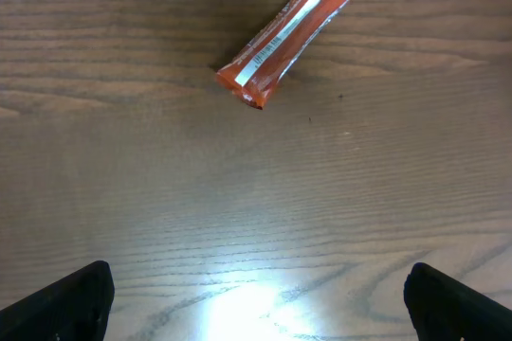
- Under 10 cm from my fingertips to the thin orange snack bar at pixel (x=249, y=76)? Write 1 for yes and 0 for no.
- 0
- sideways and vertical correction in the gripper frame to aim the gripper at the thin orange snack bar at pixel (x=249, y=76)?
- left: 0.6 cm, then up: 3.0 cm
